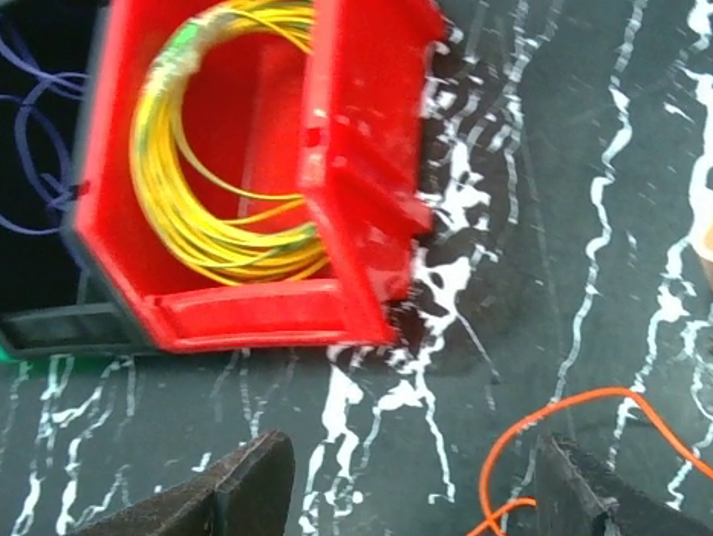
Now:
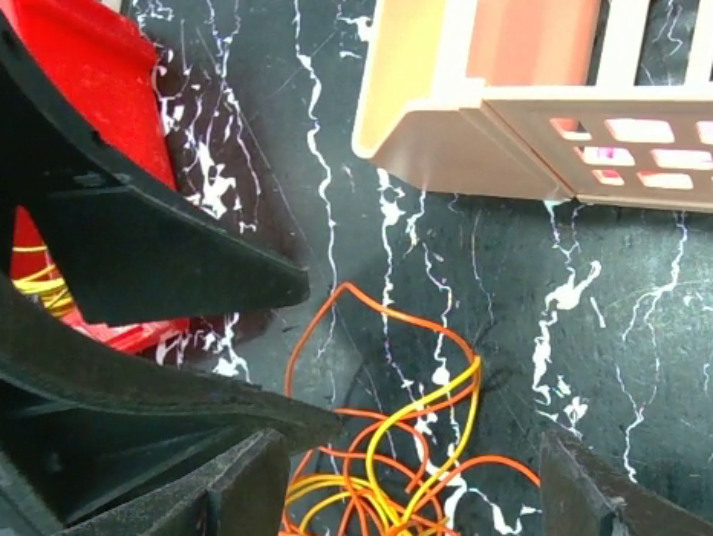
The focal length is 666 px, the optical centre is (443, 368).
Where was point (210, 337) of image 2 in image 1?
[399, 353]
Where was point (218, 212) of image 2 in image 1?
[455, 223]
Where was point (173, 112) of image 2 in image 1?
[439, 97]
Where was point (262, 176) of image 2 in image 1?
[523, 206]
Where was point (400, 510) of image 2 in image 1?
out of view
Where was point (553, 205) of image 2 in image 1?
out of view
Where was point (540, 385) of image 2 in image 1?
out of view
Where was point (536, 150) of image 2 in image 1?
out of view
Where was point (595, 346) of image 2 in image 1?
out of view
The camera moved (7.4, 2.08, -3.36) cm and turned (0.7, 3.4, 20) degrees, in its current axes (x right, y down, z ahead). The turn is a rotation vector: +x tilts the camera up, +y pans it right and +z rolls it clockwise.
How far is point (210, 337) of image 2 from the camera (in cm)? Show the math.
In image 1: (399, 353)
Lens distortion: small
Corrected for the turn = (399, 353) rotated by (-0.7, -3.4, -20) degrees = (359, 384)
Disparity in x = 359 − 210 = 149 px
Pixels from centre = 359 − 443 = -84 px
Depth = (focal length × move right − pixels from centre × move ahead) ÷ disparity = (666 × 7.4 − (-84) × (-3.36)) ÷ 149 = (4928.4 − 282.24) ÷ 149 = 4646.16 ÷ 149 = 31.2 cm
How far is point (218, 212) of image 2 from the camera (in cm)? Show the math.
In image 1: (455, 223)
Lens distortion: small
Corrected for the turn = (455, 223) rotated by (-0.7, -3.4, -20) degrees = (367, 242)
Disparity in x = 367 − 218 = 149 px
Pixels from centre = 367 − 443 = -76 px
Depth = (focal length × move right − pixels from centre × move ahead) ÷ disparity = (666 × 7.4 − (-76) × (-3.36)) ÷ 149 = (4928.4 − 255.36) ÷ 149 = 4673.04 ÷ 149 = 31.4 cm
